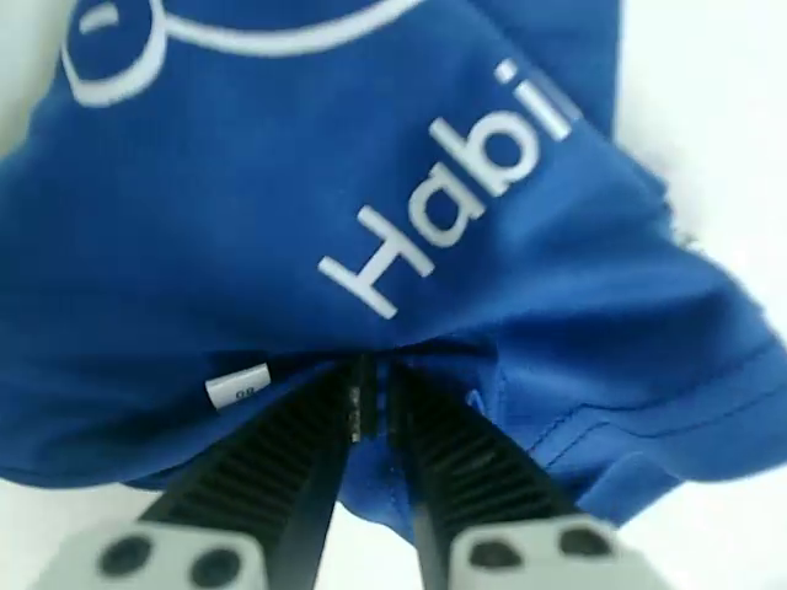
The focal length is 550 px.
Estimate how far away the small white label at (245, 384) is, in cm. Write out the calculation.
True size ≈ 1.6 cm
Opposite edges: (208, 397), (270, 376)
Size in the image = √((270 - 208)² + (397 - 376)²) = 65 px
Depth = focal length × true size / size in the image = 550 × 1.6 / 65 = 13.5 cm
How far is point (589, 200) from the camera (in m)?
0.109
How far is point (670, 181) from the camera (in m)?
0.134
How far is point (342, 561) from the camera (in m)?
0.179
